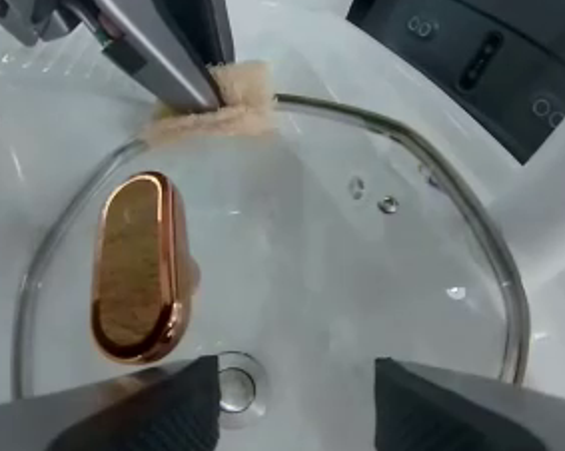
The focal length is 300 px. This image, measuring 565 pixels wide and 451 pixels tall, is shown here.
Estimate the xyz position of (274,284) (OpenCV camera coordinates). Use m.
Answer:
(-0.007, 0.050, 0.253)

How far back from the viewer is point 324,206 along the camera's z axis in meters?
0.237

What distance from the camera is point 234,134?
172mm

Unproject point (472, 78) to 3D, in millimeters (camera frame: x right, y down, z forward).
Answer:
(266, -206, 349)

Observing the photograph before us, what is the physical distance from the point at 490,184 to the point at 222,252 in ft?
0.751

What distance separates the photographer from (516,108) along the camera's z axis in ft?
1.022

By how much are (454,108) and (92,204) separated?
0.325 m

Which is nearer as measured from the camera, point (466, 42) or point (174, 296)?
point (174, 296)

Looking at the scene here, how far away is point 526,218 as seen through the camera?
0.399 feet

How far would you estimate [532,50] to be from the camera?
0.271m

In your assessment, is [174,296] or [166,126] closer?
[174,296]

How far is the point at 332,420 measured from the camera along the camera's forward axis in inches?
7.89

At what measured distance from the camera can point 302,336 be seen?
0.235 meters

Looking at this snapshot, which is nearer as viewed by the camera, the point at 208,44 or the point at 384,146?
the point at 208,44

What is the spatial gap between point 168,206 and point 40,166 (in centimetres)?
18.7

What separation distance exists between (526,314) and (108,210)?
0.190 m

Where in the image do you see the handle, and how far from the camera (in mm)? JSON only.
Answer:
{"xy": [138, 268], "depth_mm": 99}

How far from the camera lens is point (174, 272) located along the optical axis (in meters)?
0.099
